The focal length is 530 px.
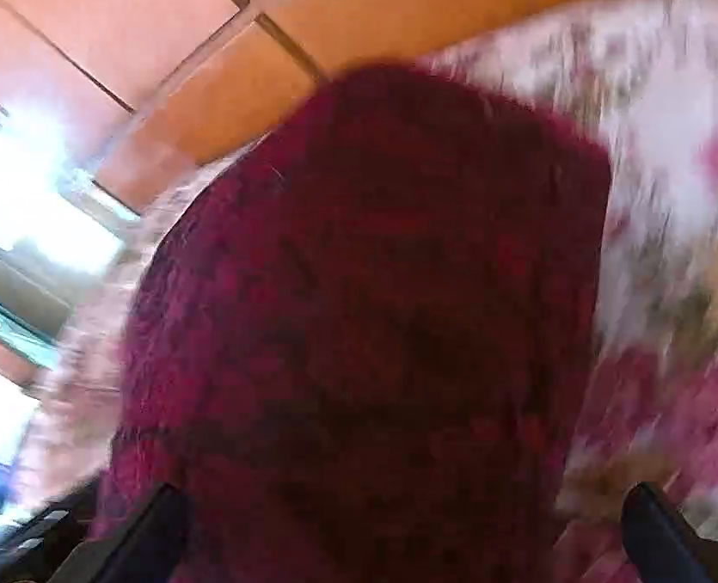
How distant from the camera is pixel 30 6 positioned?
647mm

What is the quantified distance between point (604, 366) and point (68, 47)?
2.973 feet

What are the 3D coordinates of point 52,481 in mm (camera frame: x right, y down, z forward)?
(-357, 204, 510)

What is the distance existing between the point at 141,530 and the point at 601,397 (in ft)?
0.497

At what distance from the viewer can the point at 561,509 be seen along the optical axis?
0.157 metres

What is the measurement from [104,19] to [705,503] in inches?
33.40

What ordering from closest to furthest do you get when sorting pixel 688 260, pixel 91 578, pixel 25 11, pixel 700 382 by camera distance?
pixel 91 578, pixel 700 382, pixel 688 260, pixel 25 11

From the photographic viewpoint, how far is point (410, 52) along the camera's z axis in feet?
1.819

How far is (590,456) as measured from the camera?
0.161m

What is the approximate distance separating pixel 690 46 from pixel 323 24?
1.418 feet

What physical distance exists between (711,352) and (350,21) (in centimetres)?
52.5

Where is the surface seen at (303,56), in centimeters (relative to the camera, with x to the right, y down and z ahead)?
(-7.2, -29.2, 61.5)

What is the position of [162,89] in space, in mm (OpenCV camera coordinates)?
(-311, -321, 758)

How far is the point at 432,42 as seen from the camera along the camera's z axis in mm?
530

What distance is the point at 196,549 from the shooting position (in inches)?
4.23

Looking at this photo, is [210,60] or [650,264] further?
[210,60]

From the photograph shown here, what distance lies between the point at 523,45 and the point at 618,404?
29.0cm

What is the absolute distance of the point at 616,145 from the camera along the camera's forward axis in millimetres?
233

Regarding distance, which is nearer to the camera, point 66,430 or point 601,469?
point 601,469

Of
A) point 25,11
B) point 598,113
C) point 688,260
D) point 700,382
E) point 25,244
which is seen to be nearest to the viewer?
point 700,382

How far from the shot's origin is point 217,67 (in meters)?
0.680

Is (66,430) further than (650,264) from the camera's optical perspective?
Yes

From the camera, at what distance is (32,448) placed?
0.635m
